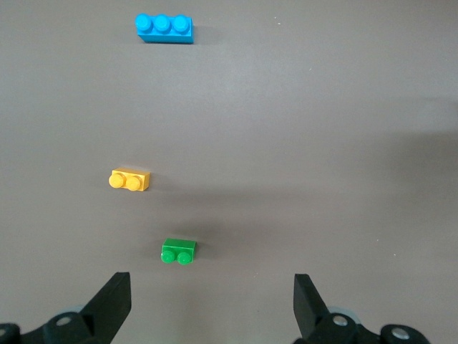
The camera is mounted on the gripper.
Q: Robot: what's my move to the block at (159, 29) in my own frame, on all axes in centimetres? Reply in plain English.
A: Relative to the gripper's fingertips, the block at (159, 29) is positioned 11 cm left, 28 cm up and 33 cm forward.
Q: The green two-stud brick: how far in front of the fingers, along the direction the hand points in centimetres? Reply in plain English.
A: For the fingertips to be even with the green two-stud brick, the arm must advance 37 cm.
Q: Which way is the green two-stud brick, left or right of the gripper jaws? Reply in plain English.
A: Measured against the claw, the green two-stud brick lies left.
